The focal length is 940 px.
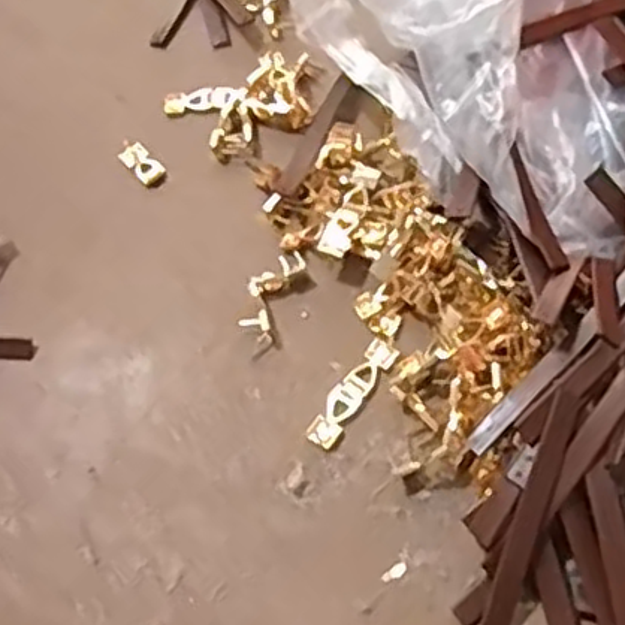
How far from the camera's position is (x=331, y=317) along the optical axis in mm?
413

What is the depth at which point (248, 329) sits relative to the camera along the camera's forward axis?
0.414 m

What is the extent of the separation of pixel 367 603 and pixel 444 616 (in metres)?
0.029

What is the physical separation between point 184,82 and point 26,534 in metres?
0.232

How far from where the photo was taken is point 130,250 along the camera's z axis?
445mm

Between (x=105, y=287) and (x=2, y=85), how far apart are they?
0.470 ft

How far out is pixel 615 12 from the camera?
1.351 feet

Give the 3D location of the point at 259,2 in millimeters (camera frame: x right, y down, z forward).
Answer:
(-29, -167, 494)

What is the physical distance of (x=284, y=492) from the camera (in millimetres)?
381

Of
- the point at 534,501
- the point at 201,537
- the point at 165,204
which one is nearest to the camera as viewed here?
the point at 534,501

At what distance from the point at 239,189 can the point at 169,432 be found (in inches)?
4.76

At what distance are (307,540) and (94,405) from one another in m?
0.110

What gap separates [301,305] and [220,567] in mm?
113

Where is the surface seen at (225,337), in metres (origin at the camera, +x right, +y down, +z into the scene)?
(-0.038, 0.010, 0.417)

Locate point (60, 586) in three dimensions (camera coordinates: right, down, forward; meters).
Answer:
(-0.094, 0.102, 0.378)

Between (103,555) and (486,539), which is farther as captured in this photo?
(103,555)

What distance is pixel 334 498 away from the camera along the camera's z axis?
1.239 ft

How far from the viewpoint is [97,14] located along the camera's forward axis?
1.686 ft

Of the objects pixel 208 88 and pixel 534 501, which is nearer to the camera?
pixel 534 501

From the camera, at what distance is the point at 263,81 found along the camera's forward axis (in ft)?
1.533

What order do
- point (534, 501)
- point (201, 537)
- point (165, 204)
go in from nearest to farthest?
point (534, 501)
point (201, 537)
point (165, 204)

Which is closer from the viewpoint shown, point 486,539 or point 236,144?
point 486,539

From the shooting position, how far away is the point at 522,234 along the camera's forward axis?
0.361m
